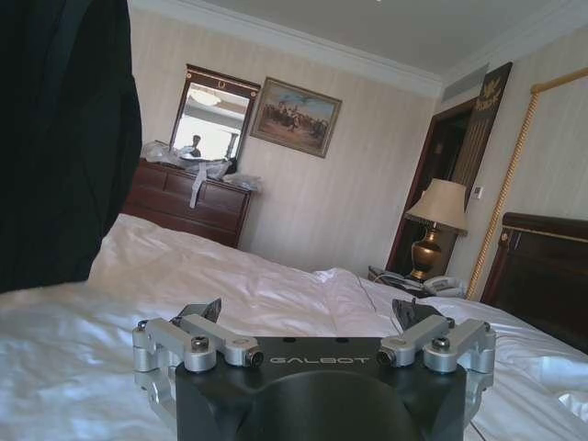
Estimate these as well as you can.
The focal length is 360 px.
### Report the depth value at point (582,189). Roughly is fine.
Roughly 1.7 meters

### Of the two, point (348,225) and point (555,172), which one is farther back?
Point (348,225)

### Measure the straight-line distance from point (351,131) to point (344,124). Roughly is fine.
Roughly 0.1 meters

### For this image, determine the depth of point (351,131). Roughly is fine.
Roughly 3.8 meters

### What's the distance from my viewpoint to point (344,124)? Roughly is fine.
Roughly 3.7 meters

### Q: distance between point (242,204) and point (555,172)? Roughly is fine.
Roughly 2.3 meters

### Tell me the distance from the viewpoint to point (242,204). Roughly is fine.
Roughly 3.3 meters

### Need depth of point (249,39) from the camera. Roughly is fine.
Roughly 3.6 meters

